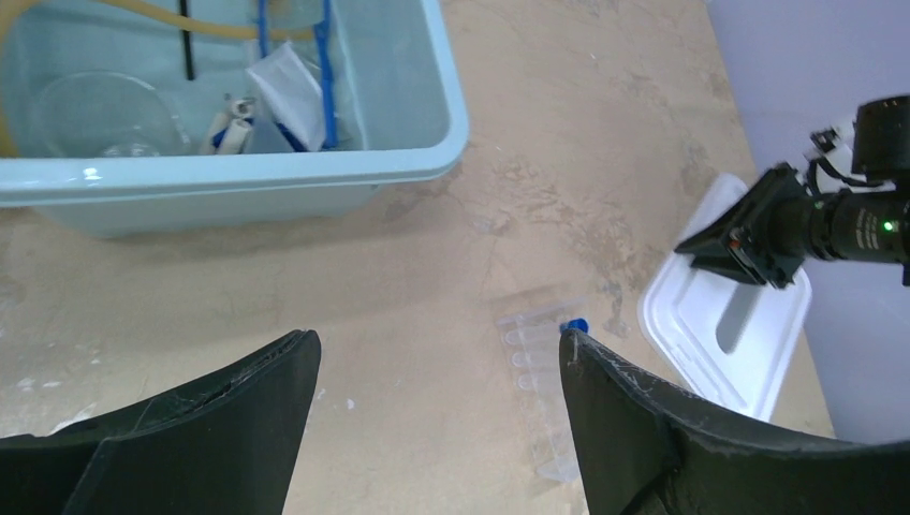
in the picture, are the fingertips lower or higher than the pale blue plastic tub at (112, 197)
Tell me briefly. The fingertips are lower in the picture.
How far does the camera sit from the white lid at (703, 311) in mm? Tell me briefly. 503 mm.
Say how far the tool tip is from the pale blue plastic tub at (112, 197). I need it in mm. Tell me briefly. Around 128 mm to the pale blue plastic tub at (112, 197).
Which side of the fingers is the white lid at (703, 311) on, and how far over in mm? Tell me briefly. About 273 mm right, I think.
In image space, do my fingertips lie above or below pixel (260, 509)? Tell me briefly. In the photo, the fingertips are above pixel (260, 509).
